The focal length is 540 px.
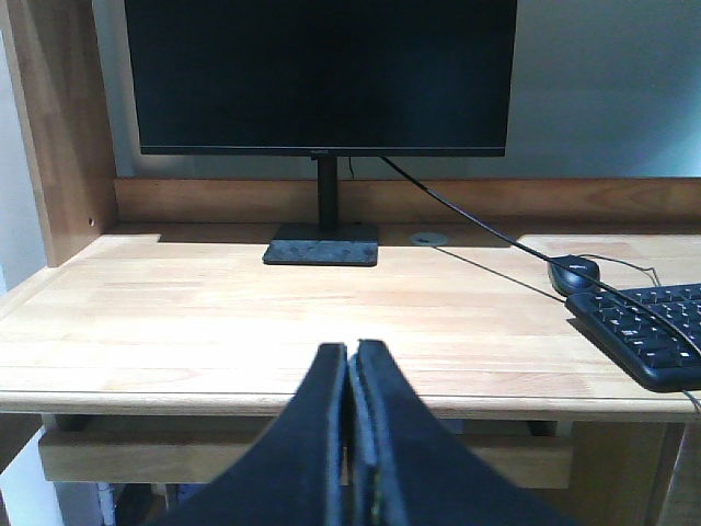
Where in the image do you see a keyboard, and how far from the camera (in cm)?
(646,330), 56.2 cm

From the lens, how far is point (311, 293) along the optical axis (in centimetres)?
71.2

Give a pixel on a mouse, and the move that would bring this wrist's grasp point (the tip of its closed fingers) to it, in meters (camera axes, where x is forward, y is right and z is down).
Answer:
[571,277], offset (0.583, 0.281, 0.013)

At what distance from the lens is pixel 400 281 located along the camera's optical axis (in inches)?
29.49

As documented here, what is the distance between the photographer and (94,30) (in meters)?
0.889

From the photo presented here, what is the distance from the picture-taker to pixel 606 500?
2.139ft

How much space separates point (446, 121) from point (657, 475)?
512 millimetres

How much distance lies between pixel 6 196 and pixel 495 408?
71.8 centimetres

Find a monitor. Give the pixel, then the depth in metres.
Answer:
(320,77), 0.791 metres

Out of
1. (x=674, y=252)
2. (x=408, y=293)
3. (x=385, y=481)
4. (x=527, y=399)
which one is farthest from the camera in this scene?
(x=674, y=252)

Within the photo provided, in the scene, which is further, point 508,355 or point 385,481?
point 508,355

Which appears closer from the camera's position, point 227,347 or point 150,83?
point 227,347

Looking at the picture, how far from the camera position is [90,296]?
70.3cm

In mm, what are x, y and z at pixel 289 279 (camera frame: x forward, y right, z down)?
(752, -87, 49)

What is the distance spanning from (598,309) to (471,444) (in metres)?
0.210

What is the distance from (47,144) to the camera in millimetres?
765

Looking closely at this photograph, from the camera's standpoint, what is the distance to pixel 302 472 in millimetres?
68

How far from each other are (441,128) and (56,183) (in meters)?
0.565

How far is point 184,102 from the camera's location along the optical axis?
80.9 cm

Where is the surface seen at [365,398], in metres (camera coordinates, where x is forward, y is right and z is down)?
(0.090, 0.002, 0.026)
